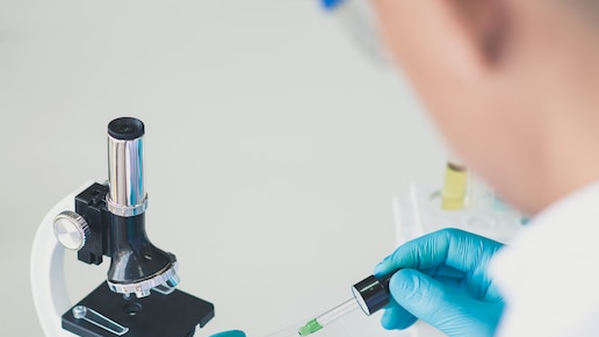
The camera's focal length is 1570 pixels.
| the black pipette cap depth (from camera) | 0.942 m |
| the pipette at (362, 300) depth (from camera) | 0.942 m |
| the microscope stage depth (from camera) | 0.947 m |
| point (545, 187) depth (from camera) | 0.727 m |
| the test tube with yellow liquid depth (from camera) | 1.124 m |
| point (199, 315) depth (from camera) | 0.955 m |
